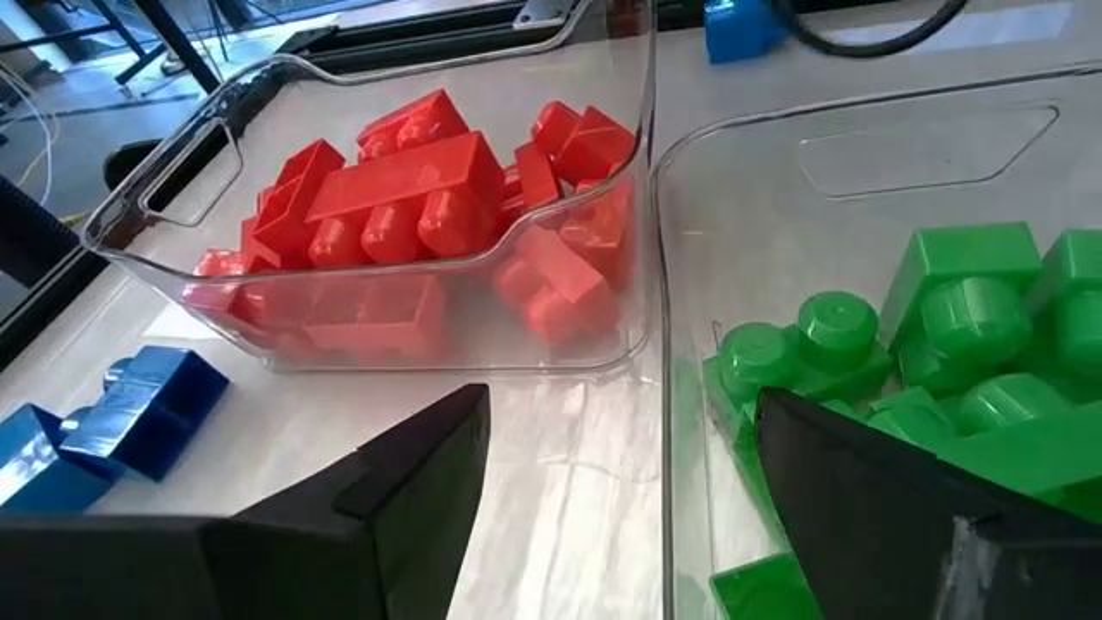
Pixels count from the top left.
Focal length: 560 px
I'm wondering whether the small blue plastic toy brick at (135, 431) is less wide than 0.9 inches. Answer in JSON. Answer: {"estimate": false}
Check which of the stray green block at (954, 319) and the blue block at (47, 484) is farther from the camera. Answer in JSON. Answer: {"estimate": "blue block"}
what depth is the small blue plastic toy brick at (135, 431) at
[inches] No need to be exact. Answer in JSON. Answer: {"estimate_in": 11}
How far apart are the small blue plastic toy brick at (135, 431) and the stray green block at (954, 319) in real space, point to point? [inches] No need to be exact. Answer in JSON. Answer: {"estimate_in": 14}
